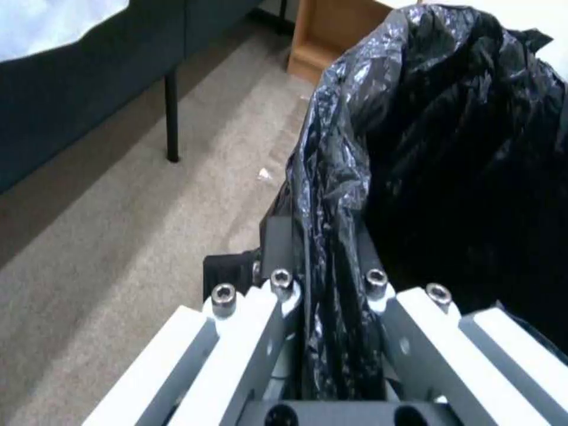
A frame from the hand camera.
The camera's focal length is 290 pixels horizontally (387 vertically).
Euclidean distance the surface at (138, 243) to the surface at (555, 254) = 56.1 centimetres.
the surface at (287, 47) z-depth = 130.5 centimetres.
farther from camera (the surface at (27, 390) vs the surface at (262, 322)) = The surface at (27, 390).
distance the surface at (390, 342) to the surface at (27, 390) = 47.5 centimetres.
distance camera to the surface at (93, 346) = 41.3 centimetres.
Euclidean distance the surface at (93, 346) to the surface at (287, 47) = 117.6 centimetres.
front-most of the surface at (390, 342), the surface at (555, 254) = The surface at (390, 342).
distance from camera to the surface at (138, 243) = 53.0 centimetres.
